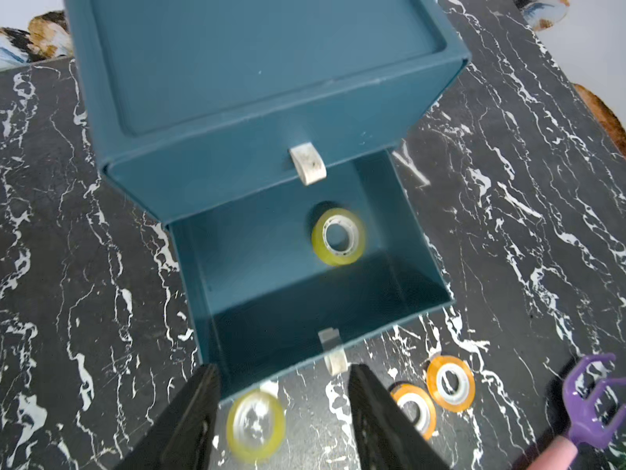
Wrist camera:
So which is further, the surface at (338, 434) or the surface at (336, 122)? The surface at (338, 434) is more distant.
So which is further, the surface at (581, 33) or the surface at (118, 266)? The surface at (581, 33) is more distant.
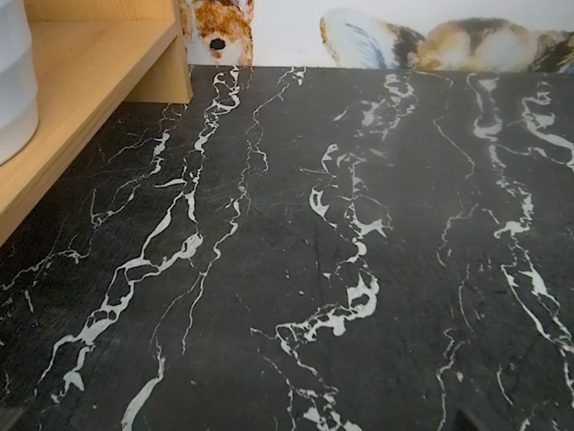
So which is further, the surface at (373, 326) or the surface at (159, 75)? The surface at (159, 75) is more distant.
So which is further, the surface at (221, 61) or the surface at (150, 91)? The surface at (221, 61) is more distant.
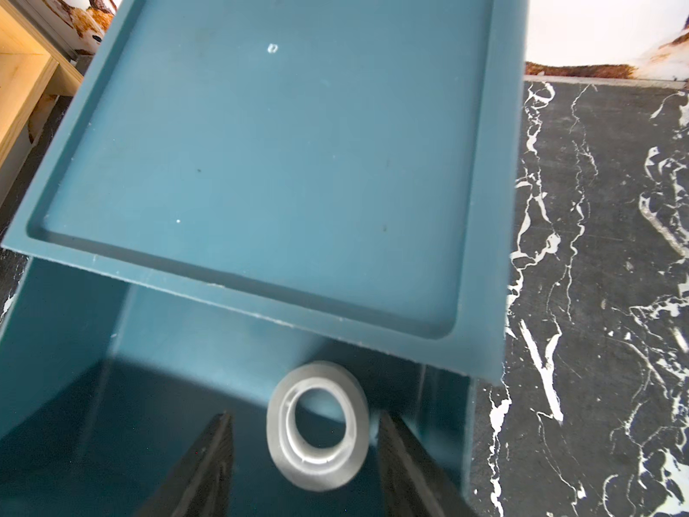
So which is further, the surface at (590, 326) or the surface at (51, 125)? The surface at (51, 125) is more distant.
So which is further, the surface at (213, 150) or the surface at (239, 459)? The surface at (239, 459) is more distant.
